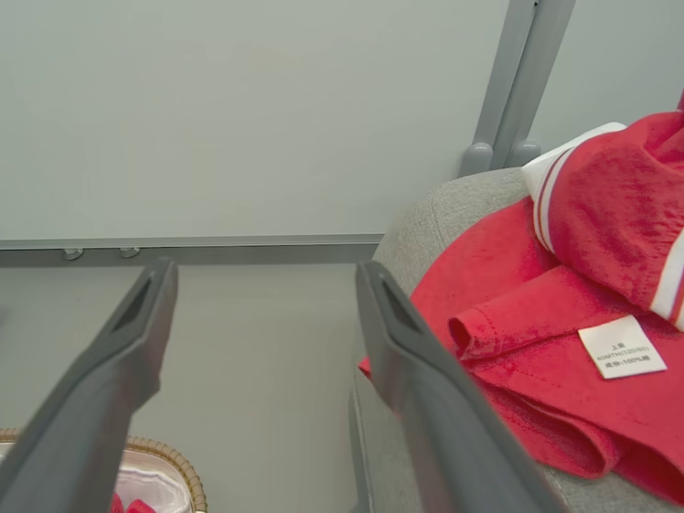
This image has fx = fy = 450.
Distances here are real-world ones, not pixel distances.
Query: What distance is there between the point at <553, 193> and the point at <518, 39>? Tell me briefly.
Result: Roughly 41.3 centimetres in a straight line.
Query: What's the range from the camera to the point at <240, 0>? Tell me briefly.
Result: 50.2 centimetres, roughly.
Query: What distance separates the point at <518, 39> from the camera? Tell me briefly.
Result: Roughly 59.2 centimetres from the viewpoint.
Query: distance camera the point at <151, 79>
Tell me briefly.
Result: Estimated at 54.1 centimetres.
Query: Give me the range from the camera to the point at <262, 217>. Tell me briefly.
Result: About 71.0 centimetres.
Query: What's the depth of the point at <238, 257> in this frame? Tell me briefly.
Result: Around 80.3 centimetres.
Query: what is distance of the point at <553, 193> to the camera
Tell me briefly.
Result: Somewhere near 26.9 centimetres.
